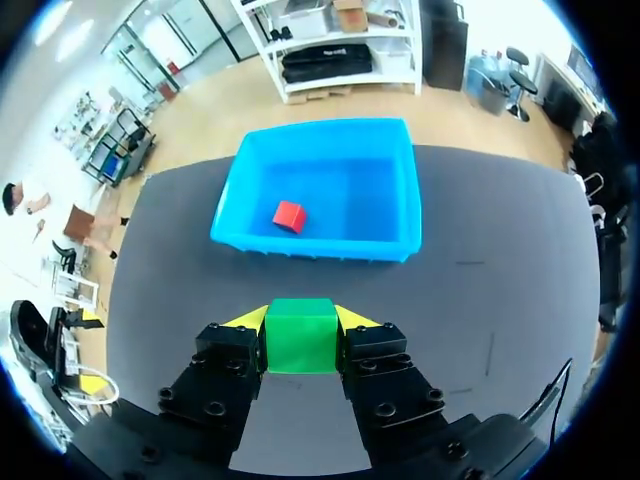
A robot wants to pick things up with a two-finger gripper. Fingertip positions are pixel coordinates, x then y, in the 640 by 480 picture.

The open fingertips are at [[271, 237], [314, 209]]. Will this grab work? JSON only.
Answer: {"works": false, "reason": "blocked"}

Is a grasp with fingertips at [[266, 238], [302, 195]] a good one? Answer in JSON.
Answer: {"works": false, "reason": "blocked"}

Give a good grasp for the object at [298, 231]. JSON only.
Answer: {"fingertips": [[274, 228], [313, 214]]}

